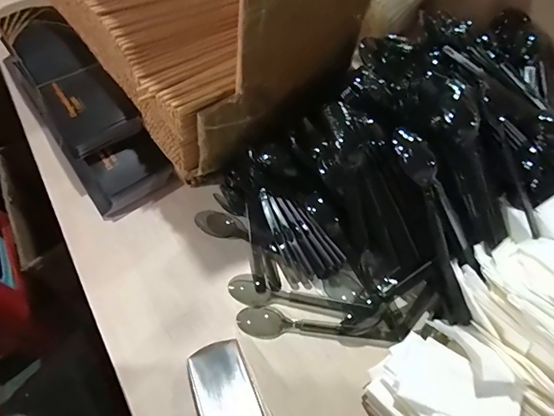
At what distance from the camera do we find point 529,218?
413mm

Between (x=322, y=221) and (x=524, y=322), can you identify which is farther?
(x=322, y=221)

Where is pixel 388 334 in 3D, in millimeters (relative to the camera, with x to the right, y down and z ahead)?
(118, 134, 424)

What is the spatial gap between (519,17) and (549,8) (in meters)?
0.032

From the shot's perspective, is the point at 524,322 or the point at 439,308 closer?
the point at 524,322

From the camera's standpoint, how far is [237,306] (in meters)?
0.436

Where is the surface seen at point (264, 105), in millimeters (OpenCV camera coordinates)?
(-14, -114, 450)

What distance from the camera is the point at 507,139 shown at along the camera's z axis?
40.7 centimetres

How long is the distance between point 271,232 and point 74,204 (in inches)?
9.68

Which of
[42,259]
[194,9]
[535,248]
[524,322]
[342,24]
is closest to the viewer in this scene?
[524,322]

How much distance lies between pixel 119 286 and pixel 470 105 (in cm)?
42.0

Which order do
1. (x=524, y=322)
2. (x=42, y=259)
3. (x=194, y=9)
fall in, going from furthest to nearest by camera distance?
1. (x=42, y=259)
2. (x=194, y=9)
3. (x=524, y=322)

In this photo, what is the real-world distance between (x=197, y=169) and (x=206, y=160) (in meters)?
0.023

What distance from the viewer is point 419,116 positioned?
16.33 inches

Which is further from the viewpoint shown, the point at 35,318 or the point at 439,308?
the point at 35,318

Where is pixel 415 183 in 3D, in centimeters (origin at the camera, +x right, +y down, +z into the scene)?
(13.9, -2.4, 40.5)

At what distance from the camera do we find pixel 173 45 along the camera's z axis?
0.454 meters

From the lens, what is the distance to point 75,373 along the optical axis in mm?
477

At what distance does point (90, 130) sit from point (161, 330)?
246 millimetres

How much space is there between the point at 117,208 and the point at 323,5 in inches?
12.57

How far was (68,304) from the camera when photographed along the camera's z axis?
33.28 inches

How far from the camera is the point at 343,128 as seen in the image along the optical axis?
1.370 ft

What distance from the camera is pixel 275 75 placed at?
0.420m
